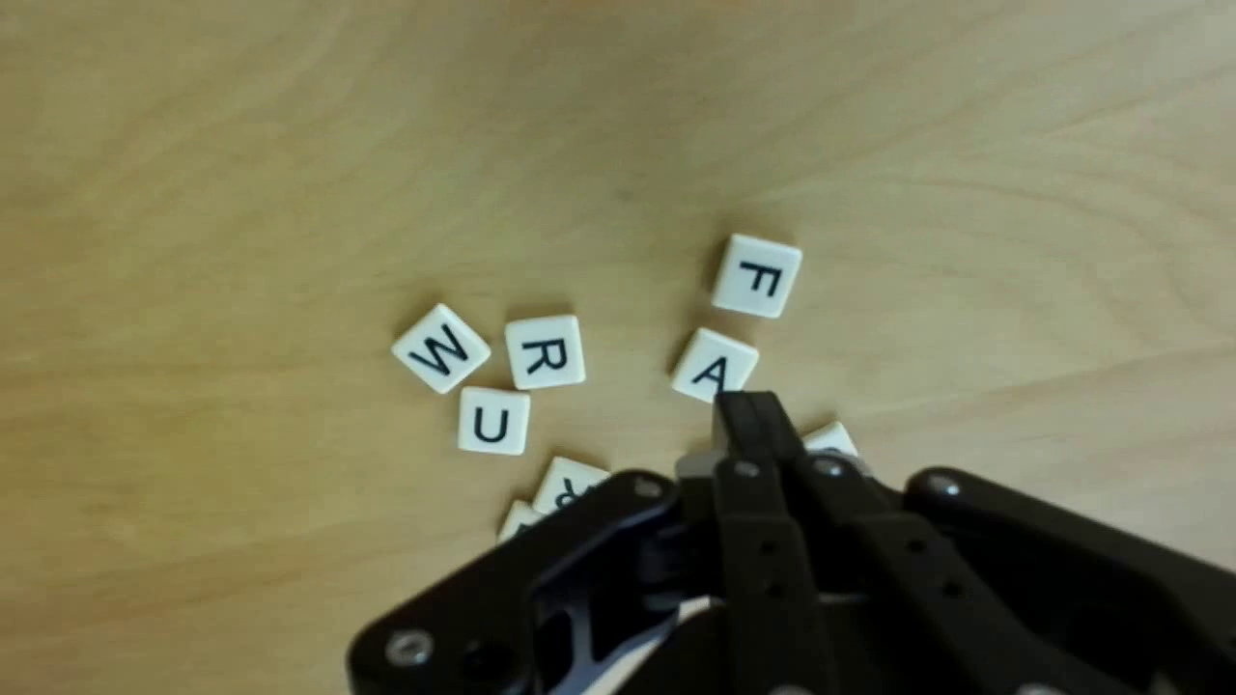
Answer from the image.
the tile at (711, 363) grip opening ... 1.9 cm.
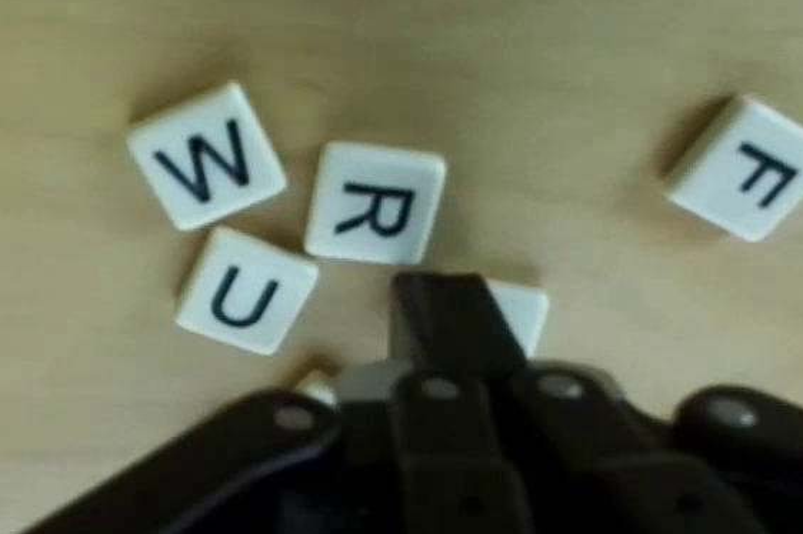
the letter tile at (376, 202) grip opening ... 1.9 cm.
